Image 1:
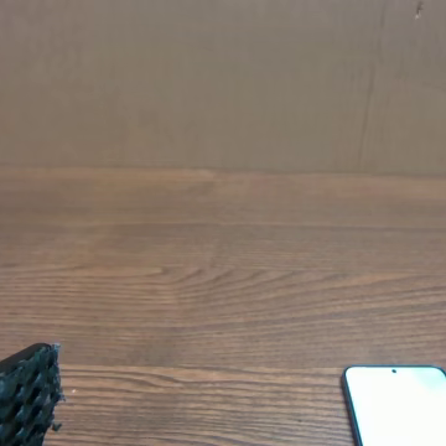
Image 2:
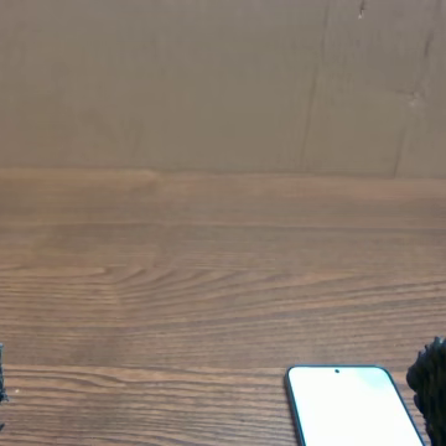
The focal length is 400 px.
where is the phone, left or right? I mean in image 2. right
